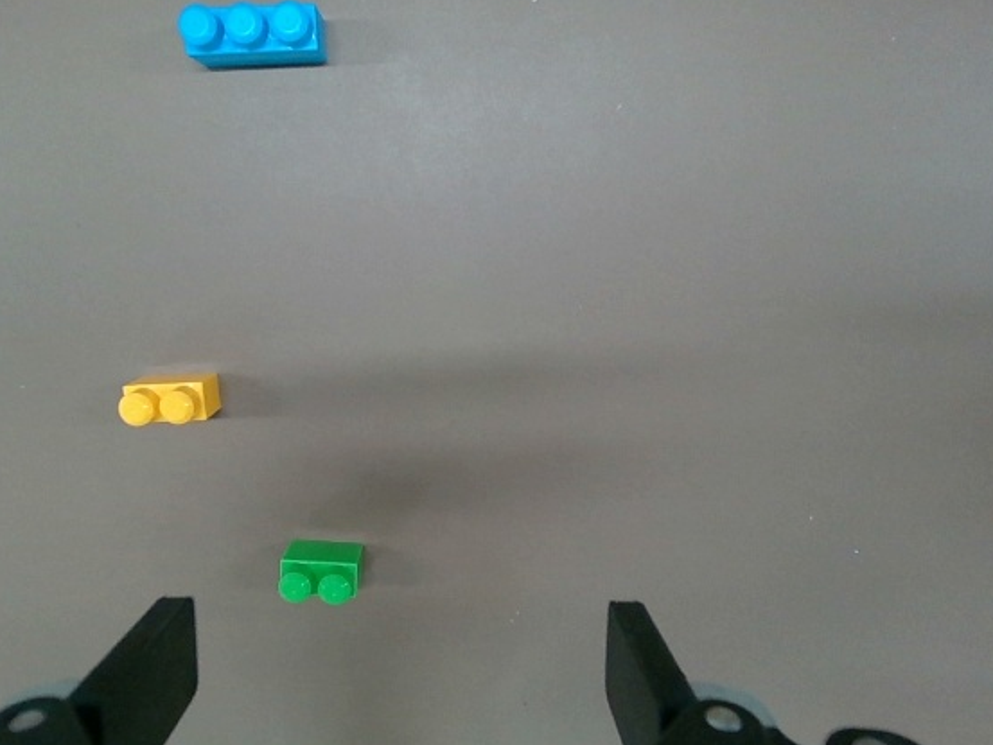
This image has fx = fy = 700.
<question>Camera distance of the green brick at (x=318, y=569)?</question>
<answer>about 56.0 cm</answer>
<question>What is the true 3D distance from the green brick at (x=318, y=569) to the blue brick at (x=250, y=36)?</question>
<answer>about 40.4 cm</answer>
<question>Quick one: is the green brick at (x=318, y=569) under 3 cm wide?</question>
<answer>no</answer>
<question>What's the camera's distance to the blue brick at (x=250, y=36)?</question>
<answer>about 48.1 cm</answer>
